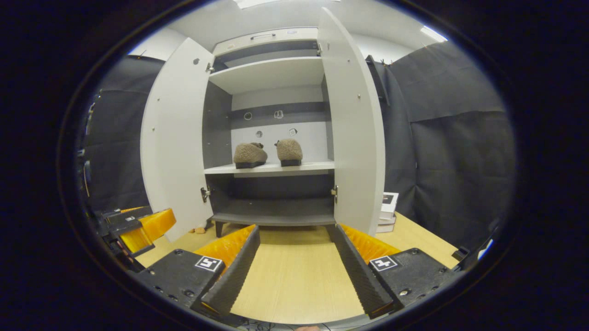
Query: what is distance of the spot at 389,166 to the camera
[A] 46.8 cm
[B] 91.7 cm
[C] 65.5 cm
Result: [B] 91.7 cm
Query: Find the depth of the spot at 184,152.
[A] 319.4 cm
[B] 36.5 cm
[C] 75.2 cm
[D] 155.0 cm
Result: [B] 36.5 cm
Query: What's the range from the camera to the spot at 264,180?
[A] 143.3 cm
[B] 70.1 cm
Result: [B] 70.1 cm
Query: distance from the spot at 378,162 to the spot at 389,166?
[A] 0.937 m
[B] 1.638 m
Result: [A] 0.937 m
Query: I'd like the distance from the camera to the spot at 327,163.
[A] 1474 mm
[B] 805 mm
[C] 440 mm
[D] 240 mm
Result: [C] 440 mm
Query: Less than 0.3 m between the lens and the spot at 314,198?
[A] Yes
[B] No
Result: [B] No
